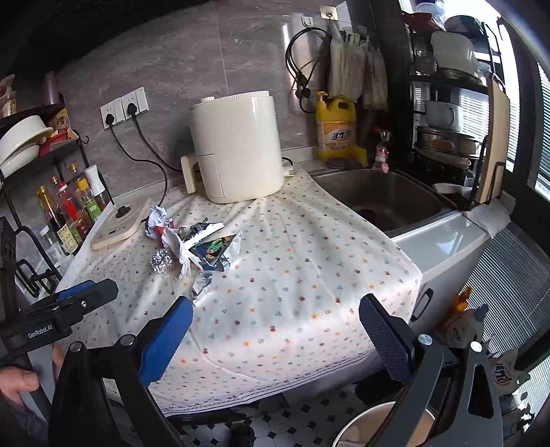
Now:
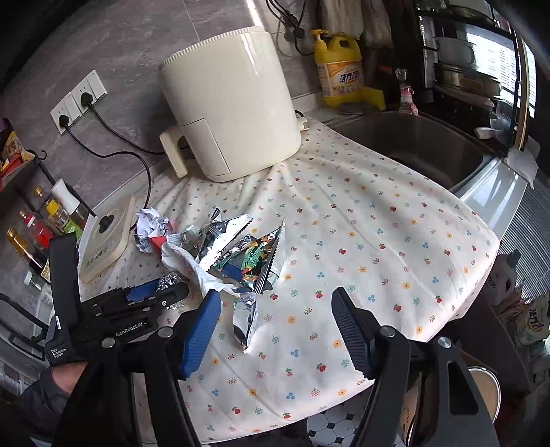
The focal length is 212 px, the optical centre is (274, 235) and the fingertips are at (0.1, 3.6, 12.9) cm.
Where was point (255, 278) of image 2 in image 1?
[213, 258]
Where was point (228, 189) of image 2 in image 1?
[220, 209]
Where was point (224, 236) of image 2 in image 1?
[204, 231]
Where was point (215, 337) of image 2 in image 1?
[180, 294]
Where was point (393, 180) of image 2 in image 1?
[337, 220]
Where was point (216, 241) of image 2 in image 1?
[198, 233]
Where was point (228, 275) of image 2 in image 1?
[198, 253]
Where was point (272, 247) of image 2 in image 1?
[229, 242]
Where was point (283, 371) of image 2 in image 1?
[213, 320]
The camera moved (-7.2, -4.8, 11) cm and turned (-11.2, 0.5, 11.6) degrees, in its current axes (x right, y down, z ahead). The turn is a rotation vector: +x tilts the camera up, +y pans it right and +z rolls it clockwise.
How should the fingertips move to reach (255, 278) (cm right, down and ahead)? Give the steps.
Same point in image 1: (213, 258)
Lens distortion: small
Corrected for the turn = (213, 258) rotated by (11.2, -0.5, -11.6) degrees = (213, 229)
Parallax in y = 229 - 278 = -49 px
Pixels from centre = 229 - 235 = -6 px
Depth = (focal length * move down - pixels from centre * move ahead) / parallax = (212 * (-4.8) - (-6) * 11) / (-49) = (-1017.6 - (-66)) / (-49) = -951.6 / (-49) = 19.4 cm
Right of the camera = (x - centre x) * depth / focal length = (255 - 274) * 19.4 / 212 = -1.7 cm
Down from the camera = (y - centre y) * depth / focal length = (278 - 235) * 19.4 / 212 = 3.9 cm
From the fingertips = (right, down, depth) - fingertips = (-1.7, 3.9, 19.4) - (0.1, 3.6, 12.9) = (-1.8, 0.3, 6.5) cm
Would closing now pinch that exact spot? no
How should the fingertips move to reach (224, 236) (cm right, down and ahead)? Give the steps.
Same point in image 1: (204, 231)
Lens distortion: small
Corrected for the turn = (204, 231) rotated by (11.2, -0.5, -11.6) degrees = (197, 204)
Parallax in y = 204 - 236 = -32 px
Pixels from centre = 204 - 235 = -31 px
Depth = (focal length * move down - pixels from centre * move ahead) / parallax = (212 * (-4.8) - (-31) * 11) / (-32) = (-1017.6 - (-341)) / (-32) = -676.6 / (-32) = 21.1 cm
Right of the camera = (x - centre x) * depth / focal length = (224 - 274) * 21.1 / 212 = -5.0 cm
Down from the camera = (y - centre y) * depth / focal length = (236 - 235) * 21.1 / 212 = 0.1 cm
From the fingertips = (right, down, depth) - fingertips = (-5.0, 0.1, 21.1) - (0.1, 3.6, 12.9) = (-5.1, -3.5, 8.2) cm
Would closing now pinch that exact spot? no
